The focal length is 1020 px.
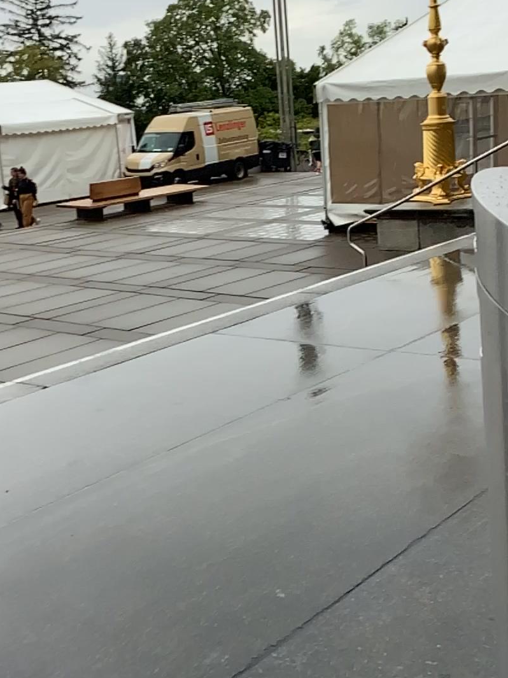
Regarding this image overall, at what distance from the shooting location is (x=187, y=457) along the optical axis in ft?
13.6

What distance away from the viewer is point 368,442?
4.18 metres

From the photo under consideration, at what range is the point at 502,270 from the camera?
154 cm

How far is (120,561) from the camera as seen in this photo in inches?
131

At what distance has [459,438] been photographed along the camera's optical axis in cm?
414

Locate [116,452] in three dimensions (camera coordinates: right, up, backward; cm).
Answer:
(-57, -46, -421)

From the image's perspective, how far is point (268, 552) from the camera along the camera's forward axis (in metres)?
3.31

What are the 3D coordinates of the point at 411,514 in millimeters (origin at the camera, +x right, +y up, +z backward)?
(538, -595, -3492)

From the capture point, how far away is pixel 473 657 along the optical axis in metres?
2.61

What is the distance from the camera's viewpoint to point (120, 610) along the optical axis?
119 inches

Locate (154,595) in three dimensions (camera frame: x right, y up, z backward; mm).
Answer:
(-298, -765, -3091)

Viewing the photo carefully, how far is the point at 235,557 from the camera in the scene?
3.30 meters
